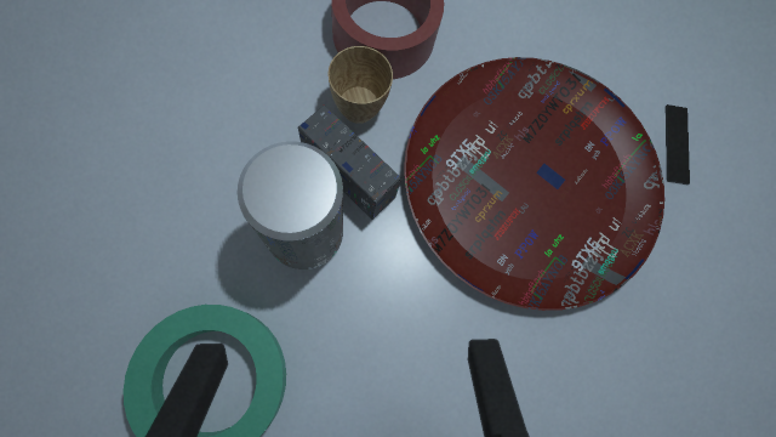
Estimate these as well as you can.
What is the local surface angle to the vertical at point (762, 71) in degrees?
90
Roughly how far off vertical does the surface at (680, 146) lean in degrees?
90
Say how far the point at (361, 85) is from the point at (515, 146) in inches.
6
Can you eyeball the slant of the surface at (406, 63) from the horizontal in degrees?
90
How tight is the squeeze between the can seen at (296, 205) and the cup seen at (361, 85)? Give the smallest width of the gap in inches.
3
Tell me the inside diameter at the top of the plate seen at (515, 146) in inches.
9
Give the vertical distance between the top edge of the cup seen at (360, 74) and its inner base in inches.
2
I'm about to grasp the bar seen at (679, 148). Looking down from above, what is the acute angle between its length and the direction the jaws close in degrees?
81
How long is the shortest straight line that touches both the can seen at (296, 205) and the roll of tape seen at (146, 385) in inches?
2
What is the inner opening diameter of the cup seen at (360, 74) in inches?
2
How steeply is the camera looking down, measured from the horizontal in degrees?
74
